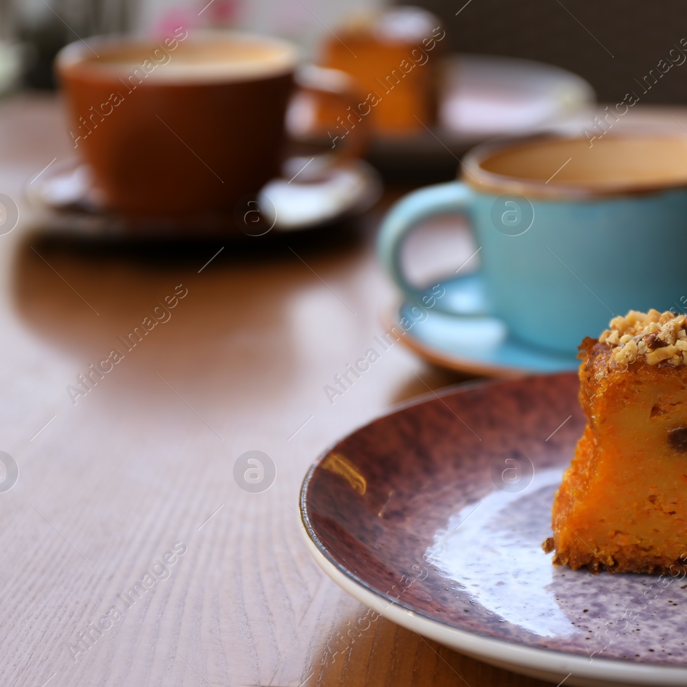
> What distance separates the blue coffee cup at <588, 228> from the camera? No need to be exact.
0.55 metres
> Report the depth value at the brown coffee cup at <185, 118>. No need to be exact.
0.67 metres
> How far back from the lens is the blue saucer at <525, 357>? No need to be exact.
0.56 metres
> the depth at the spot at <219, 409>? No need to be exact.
0.56 metres
